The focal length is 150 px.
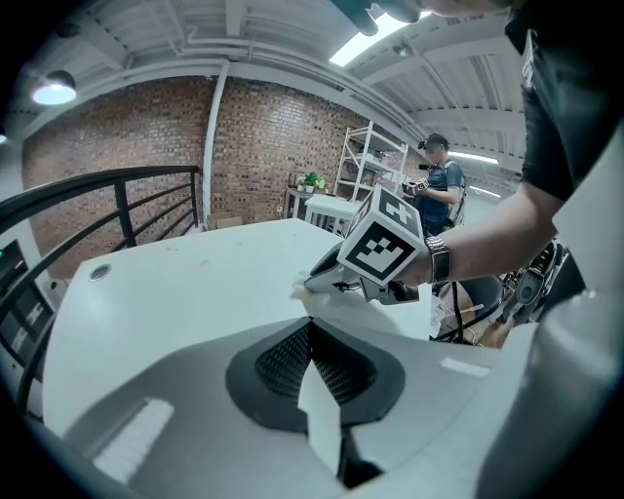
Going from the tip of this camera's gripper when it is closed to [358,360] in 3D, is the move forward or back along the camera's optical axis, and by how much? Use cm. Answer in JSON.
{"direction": "back", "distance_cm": 4.7}

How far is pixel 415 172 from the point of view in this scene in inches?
126.86

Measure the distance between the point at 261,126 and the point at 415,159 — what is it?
370.8 centimetres

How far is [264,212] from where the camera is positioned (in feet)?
7.840

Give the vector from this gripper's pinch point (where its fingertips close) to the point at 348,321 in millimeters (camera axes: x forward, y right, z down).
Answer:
(109, 52, 67)

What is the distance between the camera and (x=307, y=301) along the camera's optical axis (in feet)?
0.808

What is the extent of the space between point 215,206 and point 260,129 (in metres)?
1.347

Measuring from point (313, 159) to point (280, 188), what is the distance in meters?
0.750

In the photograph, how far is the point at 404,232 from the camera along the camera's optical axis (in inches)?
4.81

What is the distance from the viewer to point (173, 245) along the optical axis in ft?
1.001

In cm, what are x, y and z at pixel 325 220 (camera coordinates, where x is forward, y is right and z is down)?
(281.8, 26.9, -50.4)

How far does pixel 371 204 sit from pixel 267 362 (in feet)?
0.492

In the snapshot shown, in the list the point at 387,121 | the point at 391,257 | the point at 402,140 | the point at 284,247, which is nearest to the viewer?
the point at 391,257

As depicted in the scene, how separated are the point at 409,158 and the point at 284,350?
442.1 cm

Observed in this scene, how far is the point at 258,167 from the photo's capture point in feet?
6.636

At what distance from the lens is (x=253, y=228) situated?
488 mm

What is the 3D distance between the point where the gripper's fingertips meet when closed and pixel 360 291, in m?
0.207

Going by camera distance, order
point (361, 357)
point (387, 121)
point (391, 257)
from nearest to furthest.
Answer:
point (361, 357)
point (391, 257)
point (387, 121)

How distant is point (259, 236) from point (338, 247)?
28.6 centimetres

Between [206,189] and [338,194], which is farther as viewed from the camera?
[338,194]

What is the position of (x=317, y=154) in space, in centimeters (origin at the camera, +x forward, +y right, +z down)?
(225.6, 10.4, -156.0)

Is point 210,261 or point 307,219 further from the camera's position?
point 307,219

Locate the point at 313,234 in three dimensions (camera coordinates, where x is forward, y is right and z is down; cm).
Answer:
(54.0, 0.8, -4.6)

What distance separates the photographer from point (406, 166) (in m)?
3.012

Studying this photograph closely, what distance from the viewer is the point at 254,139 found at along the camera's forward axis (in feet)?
5.953

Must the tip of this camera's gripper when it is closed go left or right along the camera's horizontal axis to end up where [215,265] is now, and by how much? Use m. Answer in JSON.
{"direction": "left", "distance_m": 0.210}

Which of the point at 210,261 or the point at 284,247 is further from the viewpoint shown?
the point at 284,247
